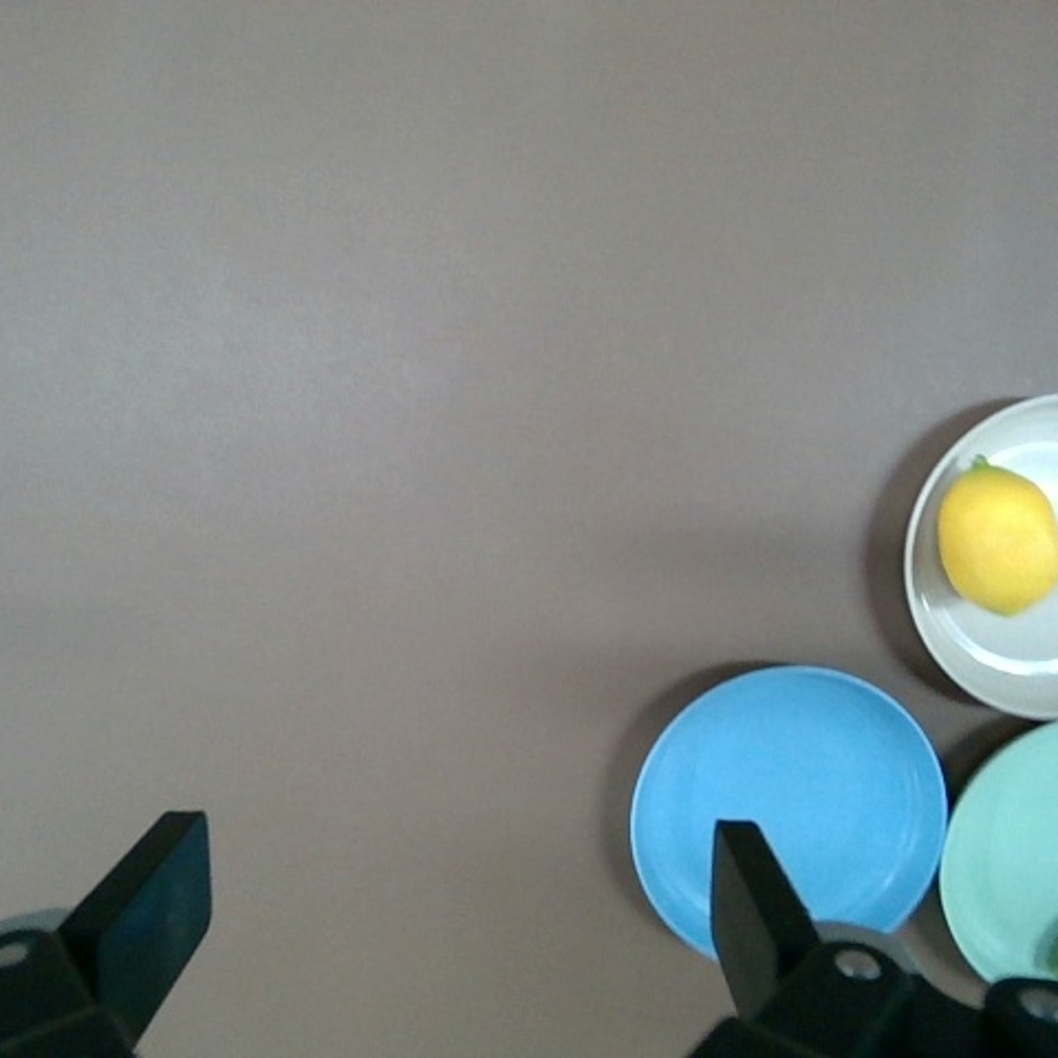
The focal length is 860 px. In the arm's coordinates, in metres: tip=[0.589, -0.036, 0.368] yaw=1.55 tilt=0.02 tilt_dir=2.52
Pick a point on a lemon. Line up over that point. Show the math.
Lemon: pixel (999, 541)
Going straight down, the gripper lands at: (493, 596)
Error right in the image ~ 0.283 m
Error up in the image ~ 0.032 m
Image right, in the arm's axes = (cos(yaw), sin(yaw)) = (cos(1.55), sin(1.55)) = (0.021, 1.000)
Image up, in the arm's axes = (-sin(yaw), cos(yaw)) = (-1.000, 0.021)
Move = error right * image right + error up * image up = 0.283 * (0.021, 1.000) + 0.032 * (-1.000, 0.021) = (-0.026, 0.284) m
Goal = tip + move = (0.589, -0.036) + (-0.026, 0.284) = (0.563, 0.248) m
Length of the move = sqrt((-0.026)**2 + 0.284**2) = 0.285 m
Lined up already (within 0.02 m)? 0.285 >= 0.02, so no
